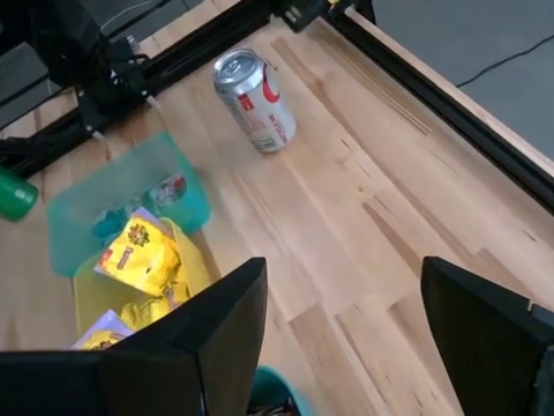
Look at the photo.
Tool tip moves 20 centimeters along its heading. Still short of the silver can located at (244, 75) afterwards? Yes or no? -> Yes
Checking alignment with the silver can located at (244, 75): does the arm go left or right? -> Left, as far as I can tell.
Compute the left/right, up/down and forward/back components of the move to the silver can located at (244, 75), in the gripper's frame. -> Move 8.7 centimeters left, 4.8 centimeters up and 33.1 centimeters forward.
